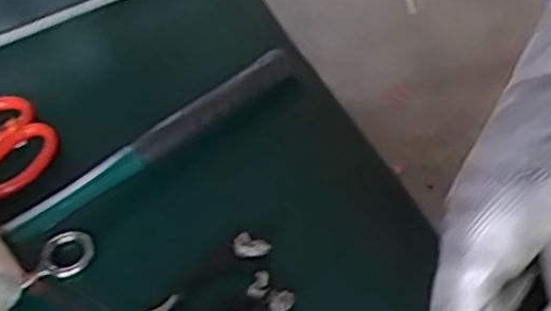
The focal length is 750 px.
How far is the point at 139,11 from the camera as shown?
64.5 cm

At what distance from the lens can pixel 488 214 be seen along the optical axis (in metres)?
0.228

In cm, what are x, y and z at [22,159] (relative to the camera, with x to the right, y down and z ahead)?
(-18.0, 0.3, 54.3)

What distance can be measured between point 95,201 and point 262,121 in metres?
0.130

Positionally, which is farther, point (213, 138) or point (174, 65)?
point (174, 65)

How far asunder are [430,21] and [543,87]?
1.434 meters

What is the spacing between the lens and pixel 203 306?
0.458 meters

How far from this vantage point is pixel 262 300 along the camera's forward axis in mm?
454

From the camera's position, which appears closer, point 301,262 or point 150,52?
point 301,262

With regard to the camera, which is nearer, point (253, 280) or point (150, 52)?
point (253, 280)

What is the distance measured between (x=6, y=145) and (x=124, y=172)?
0.101 m

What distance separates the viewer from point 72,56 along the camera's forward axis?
0.642 metres

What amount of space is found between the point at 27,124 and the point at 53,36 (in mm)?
105

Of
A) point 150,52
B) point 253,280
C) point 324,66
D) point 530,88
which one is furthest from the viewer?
point 324,66

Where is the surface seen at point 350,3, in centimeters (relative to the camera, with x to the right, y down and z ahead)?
(15.8, -31.9, 157.3)

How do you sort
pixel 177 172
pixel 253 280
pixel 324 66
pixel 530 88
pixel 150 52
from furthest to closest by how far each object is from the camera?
pixel 324 66 → pixel 150 52 → pixel 177 172 → pixel 253 280 → pixel 530 88

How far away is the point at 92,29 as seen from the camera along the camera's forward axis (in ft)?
2.082

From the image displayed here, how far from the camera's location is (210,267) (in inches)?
18.76

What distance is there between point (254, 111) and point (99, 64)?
18.2cm

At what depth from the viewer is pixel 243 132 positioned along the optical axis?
54.0 centimetres

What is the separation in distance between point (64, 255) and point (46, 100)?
207 millimetres

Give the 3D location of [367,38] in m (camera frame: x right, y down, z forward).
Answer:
(0.191, -0.241, 1.549)

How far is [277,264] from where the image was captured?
47.5 cm
